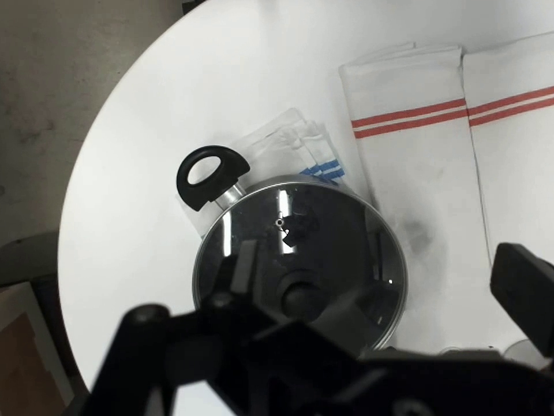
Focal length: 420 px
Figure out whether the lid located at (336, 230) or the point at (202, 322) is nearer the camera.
the point at (202, 322)
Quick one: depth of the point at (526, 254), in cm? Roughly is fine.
approximately 14 centimeters
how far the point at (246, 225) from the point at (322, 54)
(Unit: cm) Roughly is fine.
approximately 24 centimeters
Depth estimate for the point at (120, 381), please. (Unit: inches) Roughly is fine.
approximately 3 inches
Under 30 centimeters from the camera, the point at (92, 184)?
no
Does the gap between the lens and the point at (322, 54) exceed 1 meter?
no
